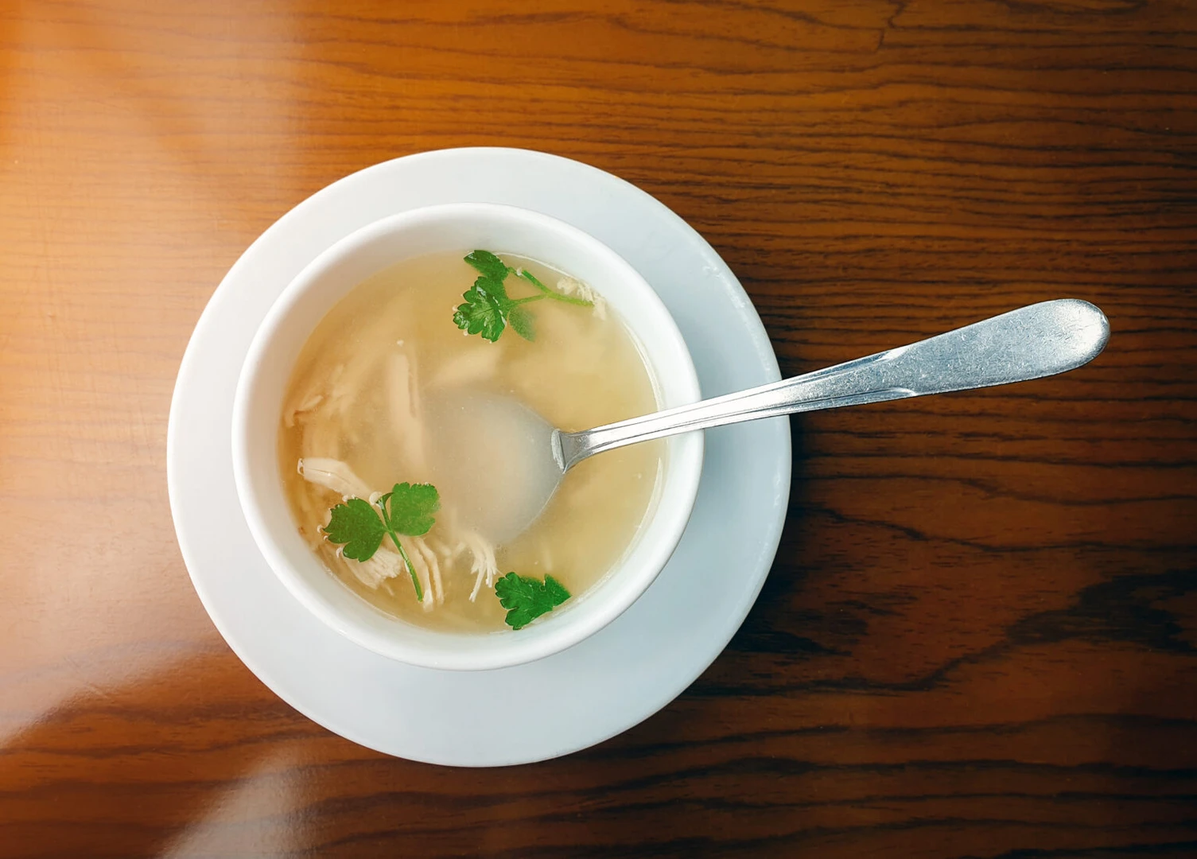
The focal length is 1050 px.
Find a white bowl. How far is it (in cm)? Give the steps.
Location: (328, 293)
Endpoints: (328, 623), (583, 232)
Span in pixels = sqrt((583 - 328)**2 + (623 - 232)**2) = 467 px
Real span ~ 11.3 cm
Distance = focal length * real span / span in pixels = 1050 * 11.3 / 467 = 25.4 cm
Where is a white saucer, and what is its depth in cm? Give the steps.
Location: (559, 680)
Endpoints: (262, 680), (732, 277)
Span in pixels = sqrt((732 - 262)**2 + (680 - 277)**2) = 619 px
Real span ~ 16.6 cm
Distance = focal length * real span / span in pixels = 1050 * 16.6 / 619 = 28.2 cm
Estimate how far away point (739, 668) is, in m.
0.312
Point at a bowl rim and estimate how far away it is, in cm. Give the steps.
Location: (584, 608)
Endpoints: (250, 349), (670, 550)
Span in pixels = sqrt((670 - 250)**2 + (550 - 349)**2) = 466 px
Real span ~ 11.0 cm
Distance = focal length * real span / span in pixels = 1050 * 11.0 / 466 = 24.8 cm
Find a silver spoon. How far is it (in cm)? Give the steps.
Location: (819, 389)
Endpoints: (474, 470), (1106, 322)
Span in pixels = sqrt((1106 - 474)**2 + (470 - 322)**2) = 649 px
Real span ~ 14.7 cm
Distance = focal length * real span / span in pixels = 1050 * 14.7 / 649 = 23.8 cm
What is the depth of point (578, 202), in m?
0.286
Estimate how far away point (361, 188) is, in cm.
28.1
